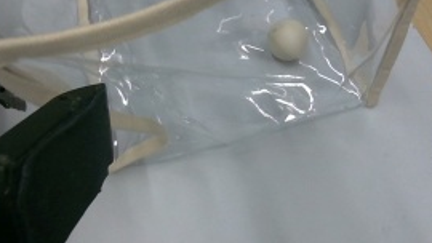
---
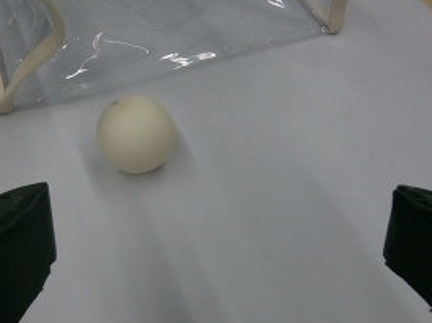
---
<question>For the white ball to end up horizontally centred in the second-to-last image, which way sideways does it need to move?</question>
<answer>left</answer>
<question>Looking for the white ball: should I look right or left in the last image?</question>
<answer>left</answer>
